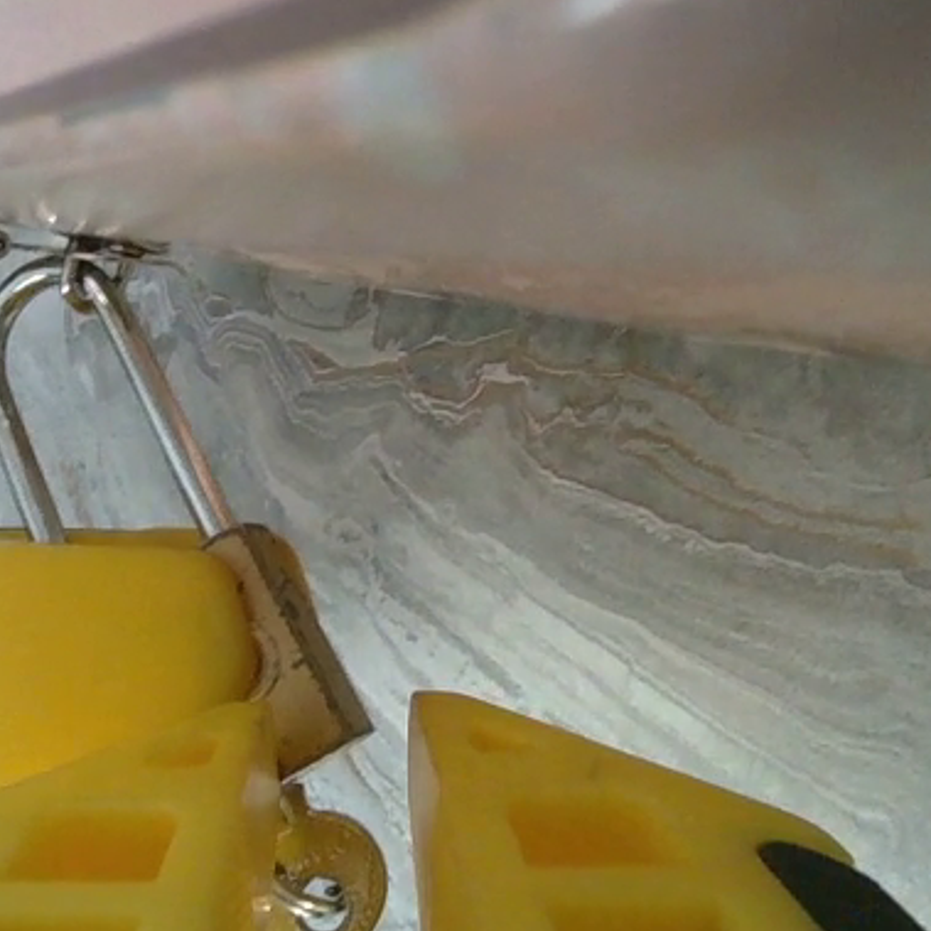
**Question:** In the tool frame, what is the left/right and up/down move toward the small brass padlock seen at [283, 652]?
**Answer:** 0.006m left and 0.005m up.

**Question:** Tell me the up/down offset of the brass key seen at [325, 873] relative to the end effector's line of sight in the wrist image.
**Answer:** 0.011m down.

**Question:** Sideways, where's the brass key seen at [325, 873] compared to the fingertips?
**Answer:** 0.002m left.

